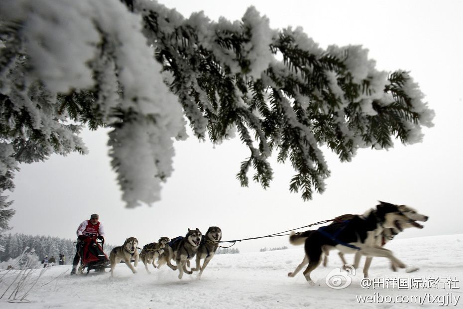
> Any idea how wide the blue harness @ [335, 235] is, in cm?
It's about 30 centimeters across.
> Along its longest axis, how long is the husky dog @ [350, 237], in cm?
Best guess, 155 centimeters.
